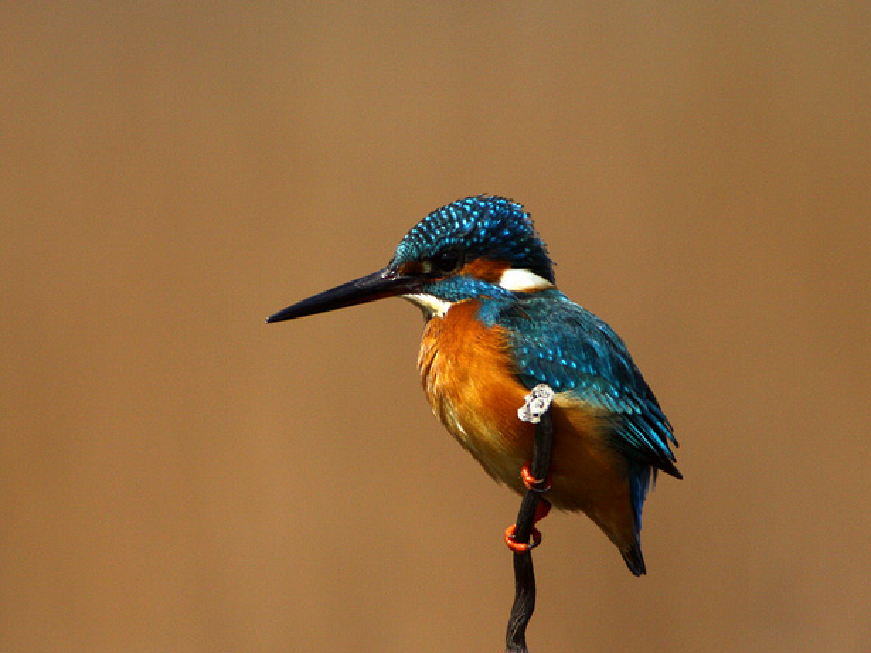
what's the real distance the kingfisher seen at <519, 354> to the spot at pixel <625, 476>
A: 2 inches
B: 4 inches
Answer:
A
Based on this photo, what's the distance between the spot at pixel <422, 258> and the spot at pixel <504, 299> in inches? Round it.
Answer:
1 inch
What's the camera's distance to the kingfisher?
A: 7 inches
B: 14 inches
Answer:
B
